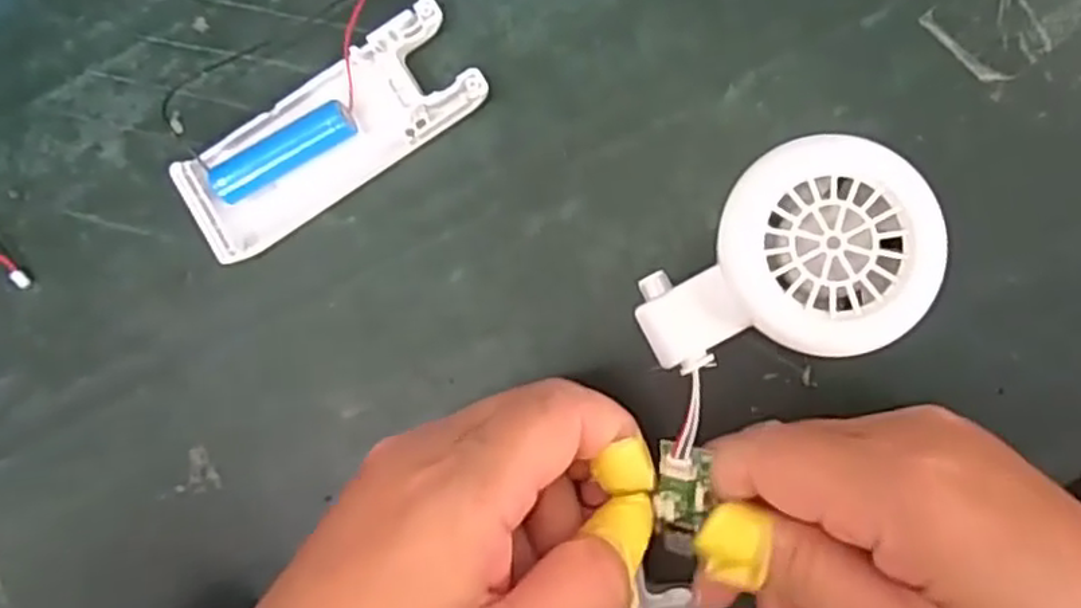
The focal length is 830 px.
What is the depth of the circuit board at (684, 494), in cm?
23.2
